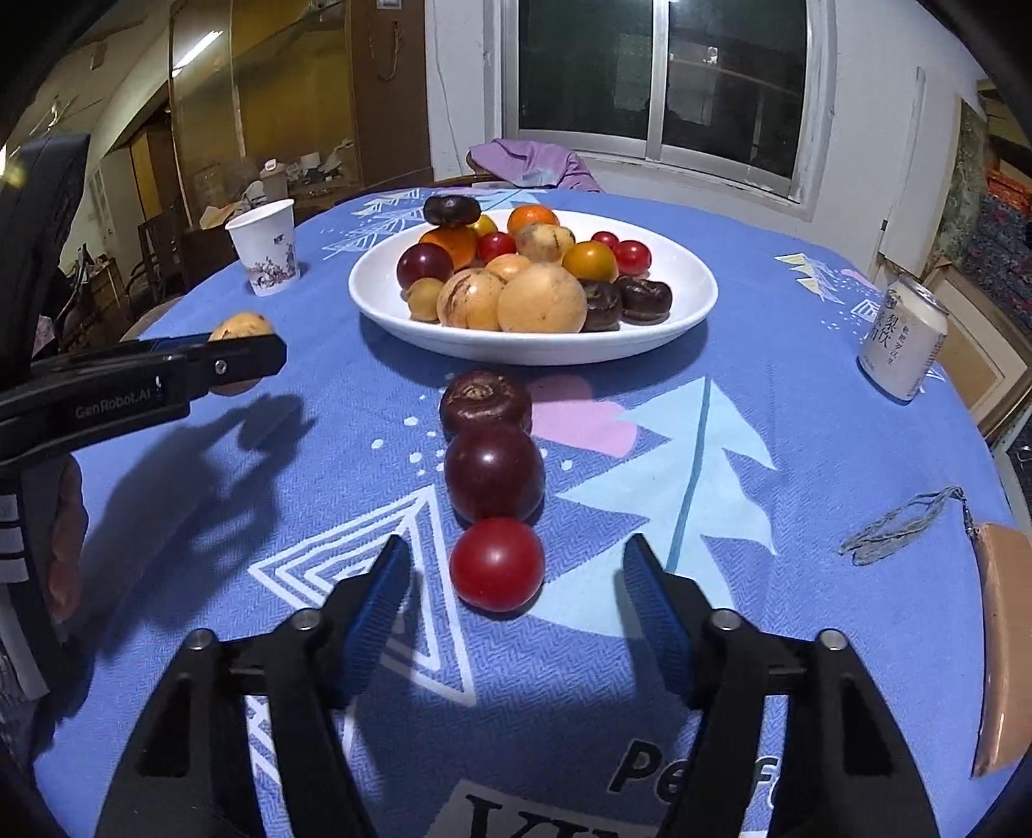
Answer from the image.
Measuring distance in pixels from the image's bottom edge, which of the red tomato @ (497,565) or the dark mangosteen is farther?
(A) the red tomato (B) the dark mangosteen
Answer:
B
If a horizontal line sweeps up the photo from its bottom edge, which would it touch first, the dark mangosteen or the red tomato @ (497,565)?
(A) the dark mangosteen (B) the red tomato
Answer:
B
